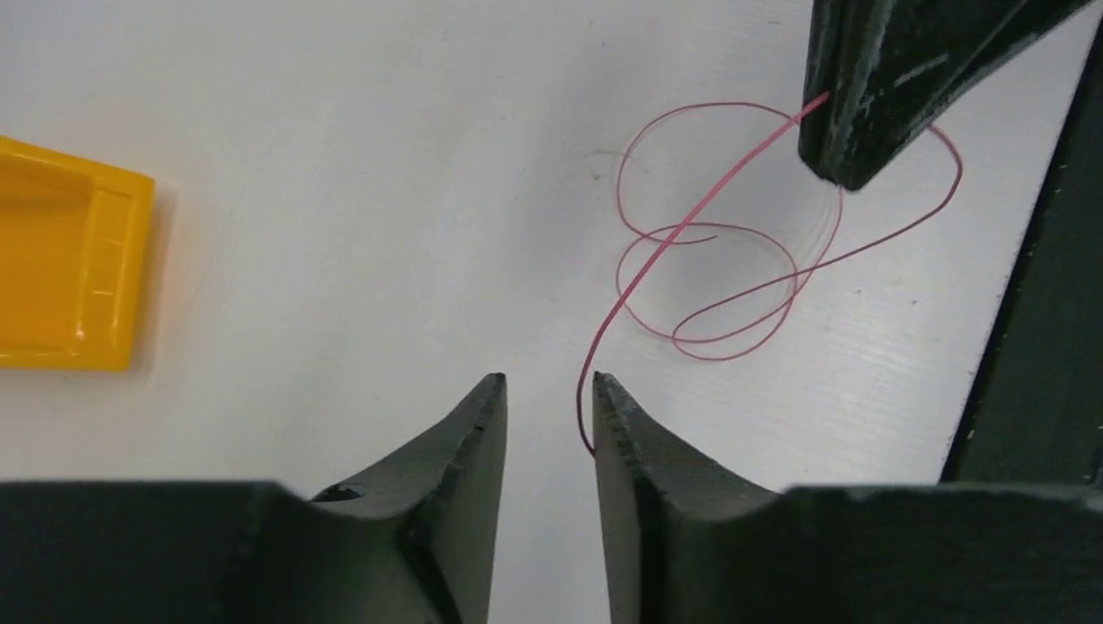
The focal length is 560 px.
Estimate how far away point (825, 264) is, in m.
0.314
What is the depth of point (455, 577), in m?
0.072
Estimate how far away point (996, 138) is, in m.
0.309
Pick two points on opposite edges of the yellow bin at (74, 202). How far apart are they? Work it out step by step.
True size ≈ 12.1 cm
Edge pixels: (69, 368), (77, 158)
Size in pixels = sqrt((77 - 69)^2 + (368 - 158)^2) = 210 px
